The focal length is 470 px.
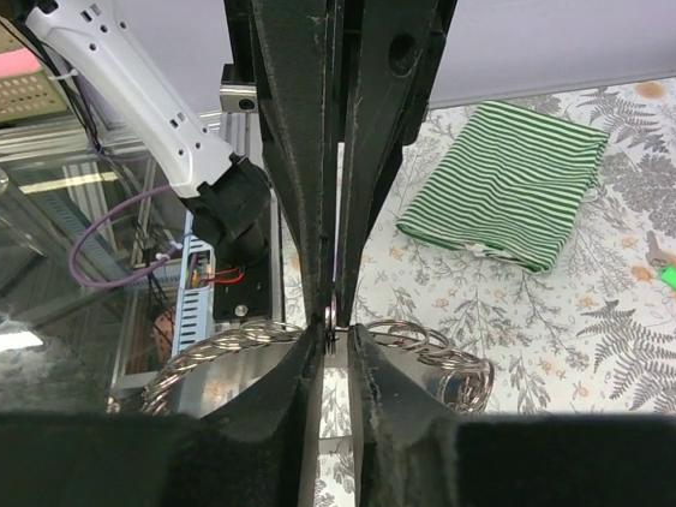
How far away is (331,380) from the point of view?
0.503 m

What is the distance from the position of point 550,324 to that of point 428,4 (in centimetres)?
47.3

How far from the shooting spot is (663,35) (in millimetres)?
755

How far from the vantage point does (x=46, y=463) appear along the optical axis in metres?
0.032

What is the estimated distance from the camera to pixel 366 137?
0.130m

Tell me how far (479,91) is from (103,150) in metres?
0.632

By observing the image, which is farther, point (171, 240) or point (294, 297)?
point (171, 240)

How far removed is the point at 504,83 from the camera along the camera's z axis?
2.612 feet

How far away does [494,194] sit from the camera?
24.29 inches

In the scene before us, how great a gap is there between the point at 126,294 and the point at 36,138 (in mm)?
405

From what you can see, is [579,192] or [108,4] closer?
[108,4]

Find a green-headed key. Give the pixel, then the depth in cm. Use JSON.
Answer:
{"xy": [672, 279], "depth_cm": 53.1}

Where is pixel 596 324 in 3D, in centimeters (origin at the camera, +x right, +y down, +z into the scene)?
(28.4, 7.9, 51.1)

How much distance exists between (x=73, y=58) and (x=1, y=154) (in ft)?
1.692

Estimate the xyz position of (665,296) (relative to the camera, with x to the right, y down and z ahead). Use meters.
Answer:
(0.370, 0.048, 0.523)

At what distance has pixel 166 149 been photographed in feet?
1.469

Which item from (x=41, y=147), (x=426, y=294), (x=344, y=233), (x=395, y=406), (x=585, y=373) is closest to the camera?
(x=395, y=406)

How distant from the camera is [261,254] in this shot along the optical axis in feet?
1.925

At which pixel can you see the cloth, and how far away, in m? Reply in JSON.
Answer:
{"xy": [508, 184], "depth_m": 0.624}
